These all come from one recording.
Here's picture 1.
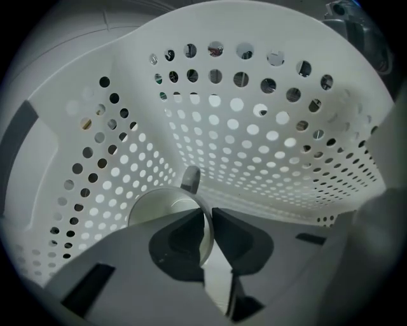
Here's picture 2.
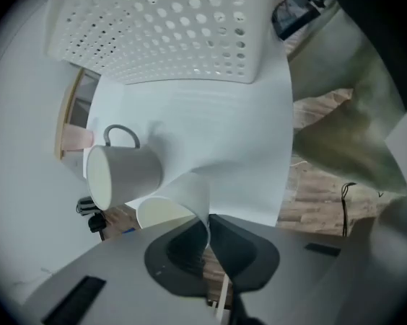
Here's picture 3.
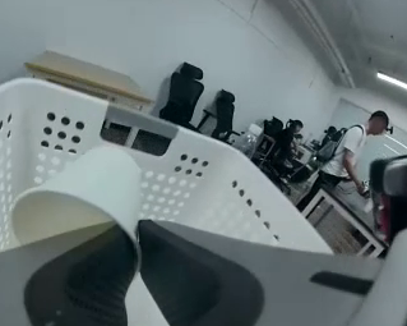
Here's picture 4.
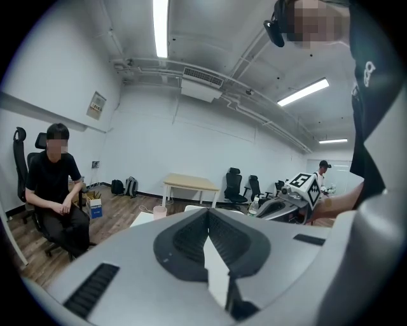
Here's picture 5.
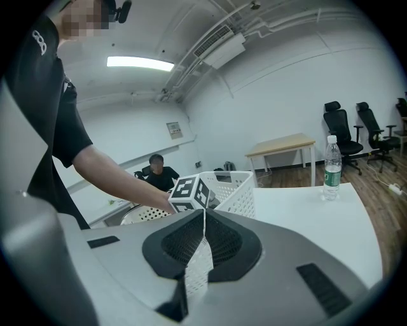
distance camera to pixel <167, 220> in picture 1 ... 3 in
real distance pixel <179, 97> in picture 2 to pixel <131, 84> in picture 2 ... 6 in
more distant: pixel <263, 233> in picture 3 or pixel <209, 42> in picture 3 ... Pixel <209, 42> in picture 3
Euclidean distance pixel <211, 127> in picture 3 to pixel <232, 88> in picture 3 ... 28 in
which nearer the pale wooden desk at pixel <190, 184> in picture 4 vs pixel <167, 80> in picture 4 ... The pale wooden desk at pixel <190, 184> in picture 4
